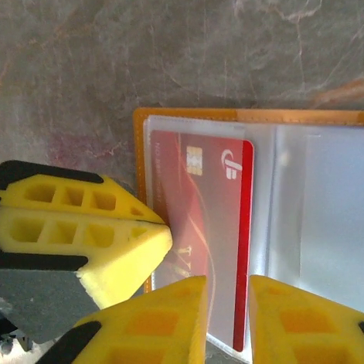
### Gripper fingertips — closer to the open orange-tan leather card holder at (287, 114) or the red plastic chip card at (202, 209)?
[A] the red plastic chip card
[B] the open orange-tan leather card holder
[A] the red plastic chip card

